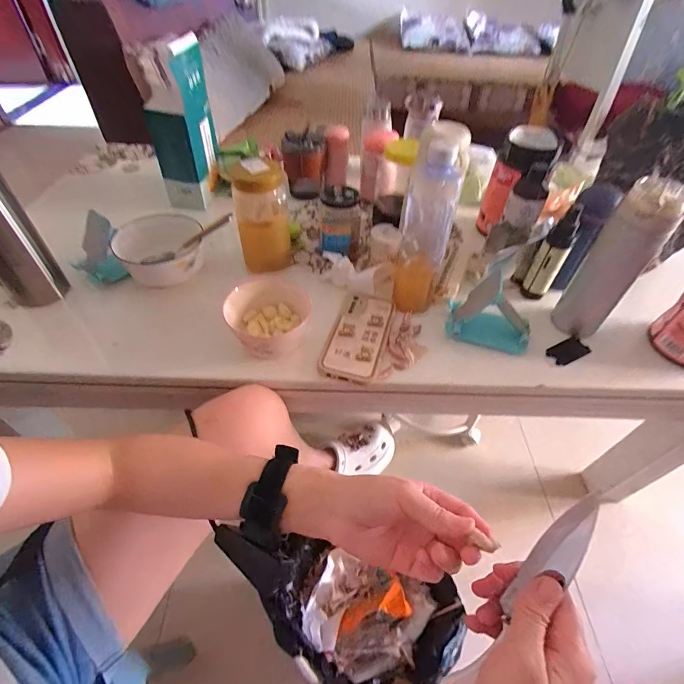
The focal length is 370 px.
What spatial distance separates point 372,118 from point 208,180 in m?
0.372

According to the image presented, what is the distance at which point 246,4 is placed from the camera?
2.135m

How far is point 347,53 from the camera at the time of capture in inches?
83.84

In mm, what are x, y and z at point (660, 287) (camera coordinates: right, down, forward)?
(562, -96, 660)

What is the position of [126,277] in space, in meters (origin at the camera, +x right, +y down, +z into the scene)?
(-0.340, -0.102, 0.592)

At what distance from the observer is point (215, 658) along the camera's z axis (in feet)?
2.253

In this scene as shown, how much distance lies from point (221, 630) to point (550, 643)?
0.697m

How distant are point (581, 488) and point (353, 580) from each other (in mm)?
656

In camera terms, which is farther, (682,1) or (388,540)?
(682,1)

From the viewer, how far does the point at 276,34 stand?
5.947ft

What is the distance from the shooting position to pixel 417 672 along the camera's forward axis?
1.543 feet

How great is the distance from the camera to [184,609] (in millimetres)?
716

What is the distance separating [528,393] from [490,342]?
84 millimetres

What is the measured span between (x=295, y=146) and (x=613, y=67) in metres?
1.143

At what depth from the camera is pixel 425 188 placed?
440 mm

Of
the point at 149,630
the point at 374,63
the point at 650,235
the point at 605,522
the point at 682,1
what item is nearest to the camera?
the point at 650,235

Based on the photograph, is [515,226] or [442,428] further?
[442,428]

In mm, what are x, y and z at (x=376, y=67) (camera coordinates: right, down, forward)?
(204, -1611, 2197)

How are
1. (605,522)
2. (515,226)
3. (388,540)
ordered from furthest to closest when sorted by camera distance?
(605,522)
(515,226)
(388,540)

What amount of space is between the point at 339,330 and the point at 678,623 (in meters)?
0.924

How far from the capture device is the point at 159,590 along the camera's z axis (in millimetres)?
451

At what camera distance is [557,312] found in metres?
0.556

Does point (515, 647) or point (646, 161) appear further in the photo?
point (646, 161)
